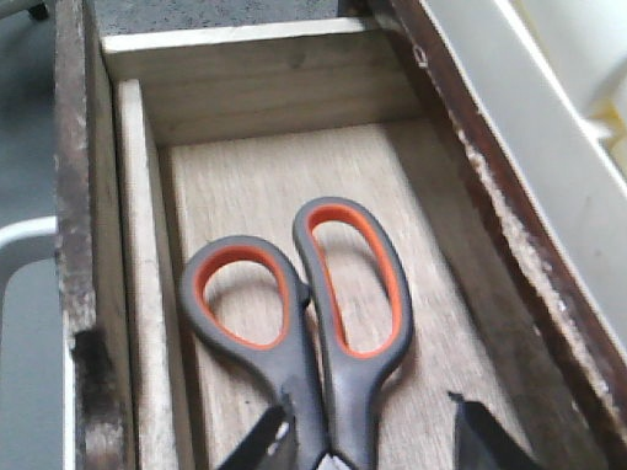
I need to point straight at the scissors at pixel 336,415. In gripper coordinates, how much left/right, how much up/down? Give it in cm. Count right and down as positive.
[-1.3, 3.5]
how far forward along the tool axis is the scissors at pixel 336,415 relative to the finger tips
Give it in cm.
6.4
